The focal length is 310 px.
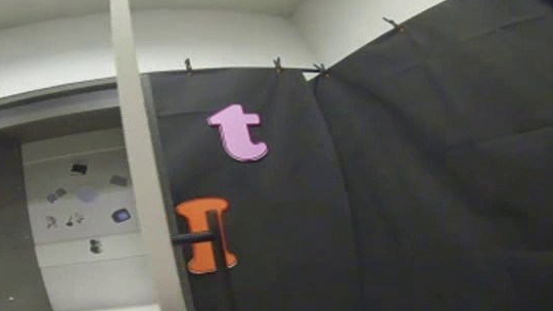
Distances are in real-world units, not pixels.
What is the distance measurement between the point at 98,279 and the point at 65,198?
288mm

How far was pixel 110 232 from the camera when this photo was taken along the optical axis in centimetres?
75.3

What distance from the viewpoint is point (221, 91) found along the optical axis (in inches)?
48.22

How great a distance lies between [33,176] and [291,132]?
94.7 cm

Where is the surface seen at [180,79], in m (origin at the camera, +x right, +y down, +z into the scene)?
(-0.353, -0.371, 1.185)

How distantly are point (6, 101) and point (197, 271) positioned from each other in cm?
85.9

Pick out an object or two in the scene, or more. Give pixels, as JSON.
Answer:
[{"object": "white cabinet door", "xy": [155, 265]}]

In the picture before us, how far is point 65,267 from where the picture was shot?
66.2 cm

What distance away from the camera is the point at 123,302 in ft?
2.31

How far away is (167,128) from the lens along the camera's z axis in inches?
43.00

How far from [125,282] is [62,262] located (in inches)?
7.89

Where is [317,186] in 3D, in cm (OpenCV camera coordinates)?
(16.3, 13.1, 122.5)

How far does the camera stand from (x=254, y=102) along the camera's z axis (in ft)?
4.12

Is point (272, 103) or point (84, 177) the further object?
point (272, 103)

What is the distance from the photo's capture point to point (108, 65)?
110.7 cm

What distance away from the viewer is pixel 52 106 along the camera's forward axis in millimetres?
537

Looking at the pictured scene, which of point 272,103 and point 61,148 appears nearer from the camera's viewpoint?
point 61,148

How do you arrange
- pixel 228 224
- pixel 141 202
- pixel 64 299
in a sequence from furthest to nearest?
pixel 228 224 > pixel 64 299 > pixel 141 202
